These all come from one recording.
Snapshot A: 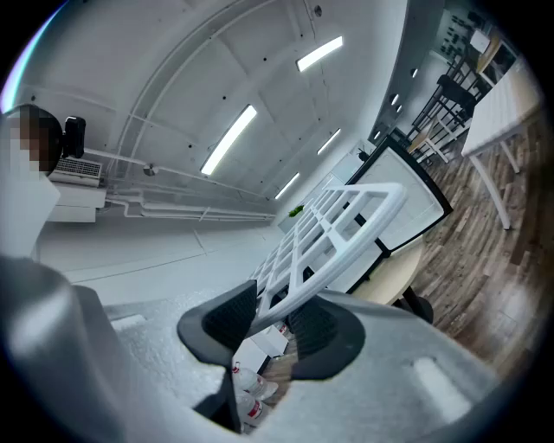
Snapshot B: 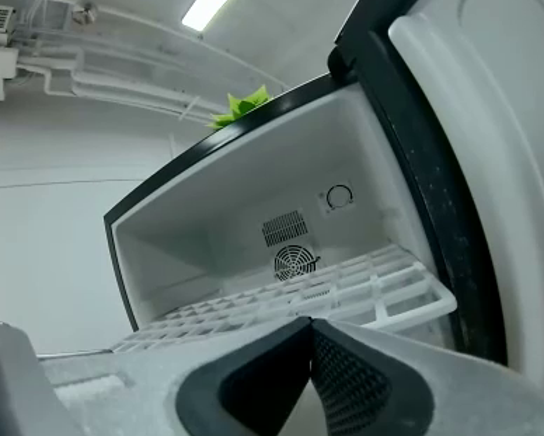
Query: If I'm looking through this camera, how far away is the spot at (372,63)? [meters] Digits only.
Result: 0.11
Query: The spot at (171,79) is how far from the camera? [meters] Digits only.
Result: 2.36
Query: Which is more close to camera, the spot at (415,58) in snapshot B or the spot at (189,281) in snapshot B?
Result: spot at (415,58) in snapshot B
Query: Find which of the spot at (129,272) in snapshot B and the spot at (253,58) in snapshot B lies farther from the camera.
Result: spot at (253,58) in snapshot B
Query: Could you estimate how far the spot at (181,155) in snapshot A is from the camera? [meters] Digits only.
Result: 2.03
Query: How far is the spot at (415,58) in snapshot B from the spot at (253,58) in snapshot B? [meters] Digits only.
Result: 3.43
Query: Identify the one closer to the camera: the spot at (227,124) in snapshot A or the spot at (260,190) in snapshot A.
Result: spot at (227,124) in snapshot A
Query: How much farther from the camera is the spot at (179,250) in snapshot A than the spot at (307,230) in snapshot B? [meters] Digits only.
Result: 1.67
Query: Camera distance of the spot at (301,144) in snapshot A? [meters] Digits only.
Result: 4.45
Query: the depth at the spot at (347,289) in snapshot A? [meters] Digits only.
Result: 0.72
